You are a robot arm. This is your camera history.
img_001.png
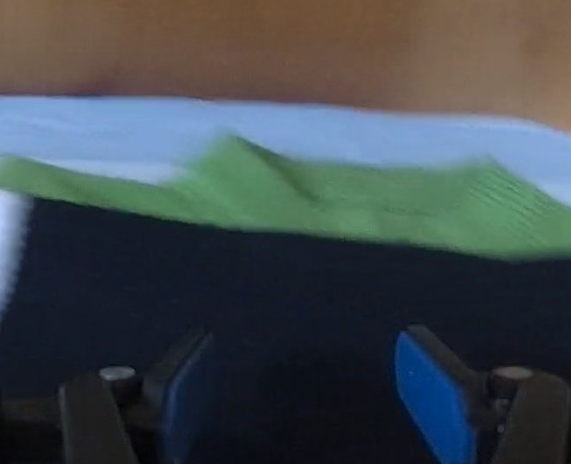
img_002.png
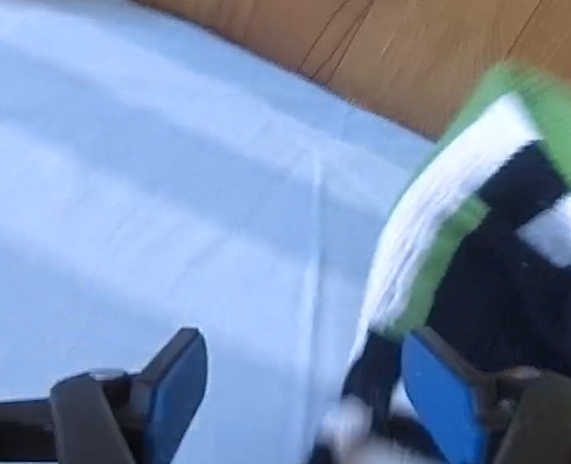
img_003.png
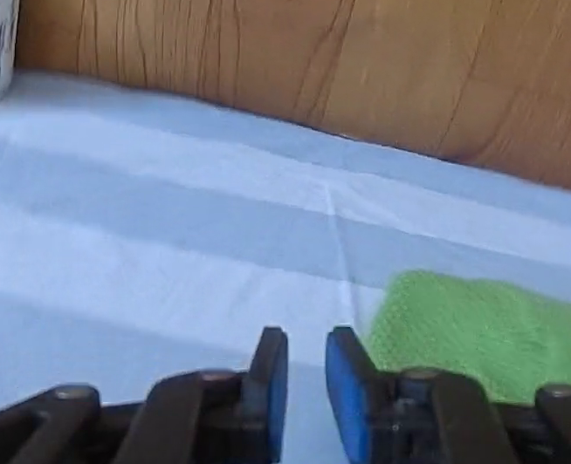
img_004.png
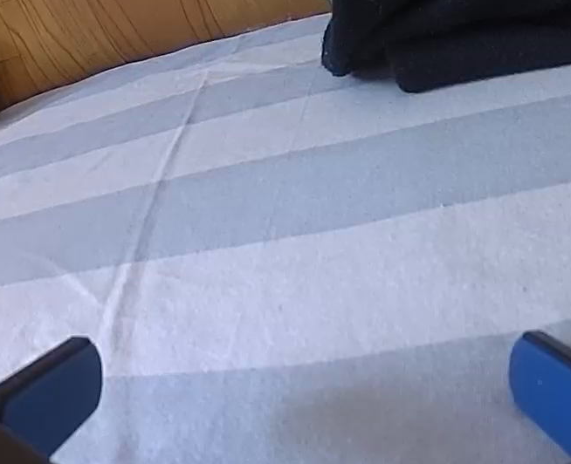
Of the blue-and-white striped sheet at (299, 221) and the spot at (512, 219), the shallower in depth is the spot at (512, 219).
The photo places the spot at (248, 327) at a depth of 20cm.
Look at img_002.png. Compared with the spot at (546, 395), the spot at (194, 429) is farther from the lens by 11cm.
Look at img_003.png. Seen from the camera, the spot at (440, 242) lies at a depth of 37cm.
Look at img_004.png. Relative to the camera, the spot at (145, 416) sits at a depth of 18cm.
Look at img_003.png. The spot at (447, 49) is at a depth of 42cm.
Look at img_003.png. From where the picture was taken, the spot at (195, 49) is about 43cm away.
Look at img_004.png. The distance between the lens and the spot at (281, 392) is 17cm.
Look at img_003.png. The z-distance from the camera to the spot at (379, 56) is 42cm.
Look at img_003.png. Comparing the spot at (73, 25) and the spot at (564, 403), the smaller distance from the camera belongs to the spot at (564, 403).
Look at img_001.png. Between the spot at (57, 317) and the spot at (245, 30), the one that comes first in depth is the spot at (57, 317).
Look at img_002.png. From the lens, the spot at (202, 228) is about 27cm away.
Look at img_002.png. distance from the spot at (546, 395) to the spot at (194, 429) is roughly 14cm
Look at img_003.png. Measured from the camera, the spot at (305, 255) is 33cm away.
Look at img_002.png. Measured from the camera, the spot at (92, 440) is 8cm away.
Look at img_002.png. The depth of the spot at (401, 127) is 43cm.
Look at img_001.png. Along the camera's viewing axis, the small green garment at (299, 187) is 26cm out.
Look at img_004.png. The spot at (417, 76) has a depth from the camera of 29cm.
